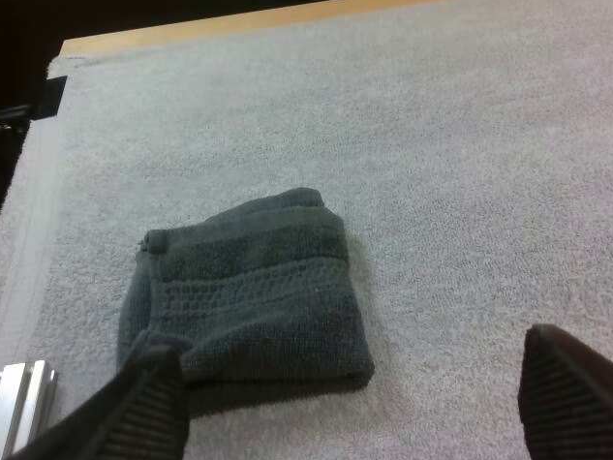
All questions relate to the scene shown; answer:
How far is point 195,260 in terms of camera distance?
1.263ft

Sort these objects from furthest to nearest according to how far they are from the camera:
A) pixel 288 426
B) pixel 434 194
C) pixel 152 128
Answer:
pixel 152 128 > pixel 434 194 > pixel 288 426

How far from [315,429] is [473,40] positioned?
0.414 m

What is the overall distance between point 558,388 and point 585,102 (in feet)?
1.519

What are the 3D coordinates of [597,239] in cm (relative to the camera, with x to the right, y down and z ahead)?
(19.3, 0.6, 39.1)

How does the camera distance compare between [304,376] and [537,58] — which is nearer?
[304,376]

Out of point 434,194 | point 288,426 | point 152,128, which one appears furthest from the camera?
point 152,128

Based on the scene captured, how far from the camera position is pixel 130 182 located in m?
0.490

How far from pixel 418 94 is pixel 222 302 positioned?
10.85 inches

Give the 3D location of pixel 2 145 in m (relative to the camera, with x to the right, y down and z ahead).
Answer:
(-0.282, -0.078, 0.559)

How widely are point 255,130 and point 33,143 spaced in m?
0.203

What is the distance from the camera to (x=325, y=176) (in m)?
0.466

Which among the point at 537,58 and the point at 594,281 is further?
the point at 537,58

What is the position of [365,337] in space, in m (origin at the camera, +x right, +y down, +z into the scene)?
(0.036, 0.066, 0.361)

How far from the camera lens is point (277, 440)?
1.062ft

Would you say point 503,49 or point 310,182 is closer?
point 310,182

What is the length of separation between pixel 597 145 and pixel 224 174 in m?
0.292

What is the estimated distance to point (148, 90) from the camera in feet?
1.907

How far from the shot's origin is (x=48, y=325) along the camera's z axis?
39.8cm

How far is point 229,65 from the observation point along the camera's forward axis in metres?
0.595

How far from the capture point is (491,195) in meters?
0.431

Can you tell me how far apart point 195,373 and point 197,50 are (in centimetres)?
39.3

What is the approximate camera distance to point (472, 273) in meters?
0.384
